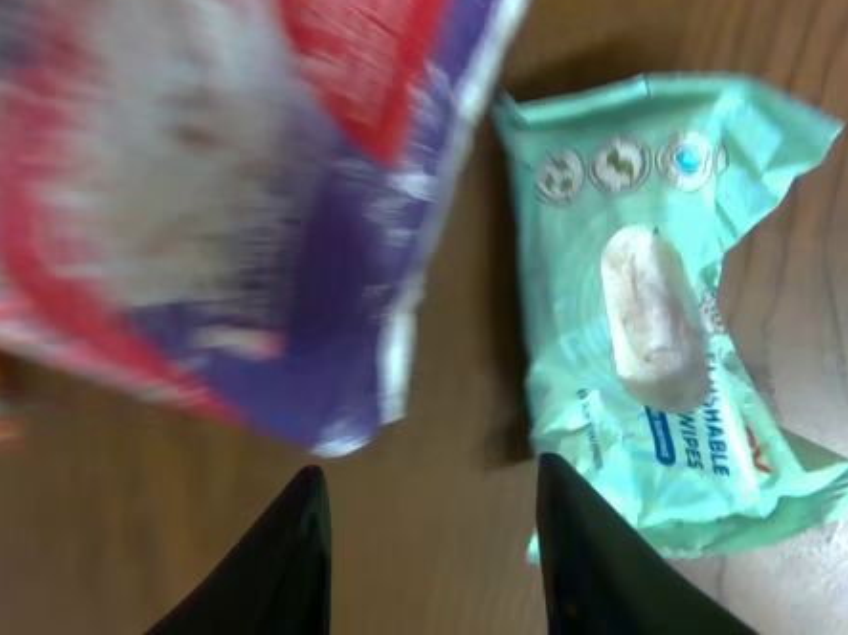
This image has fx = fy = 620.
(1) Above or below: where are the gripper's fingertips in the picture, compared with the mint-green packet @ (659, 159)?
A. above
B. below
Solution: B
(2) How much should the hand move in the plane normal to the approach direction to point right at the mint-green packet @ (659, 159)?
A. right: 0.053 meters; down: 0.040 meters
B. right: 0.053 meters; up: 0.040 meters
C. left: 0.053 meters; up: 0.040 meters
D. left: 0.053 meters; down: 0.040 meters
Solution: B
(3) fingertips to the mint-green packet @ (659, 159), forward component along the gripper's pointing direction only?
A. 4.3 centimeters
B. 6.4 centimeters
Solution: B
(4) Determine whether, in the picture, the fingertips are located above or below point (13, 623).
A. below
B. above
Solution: B
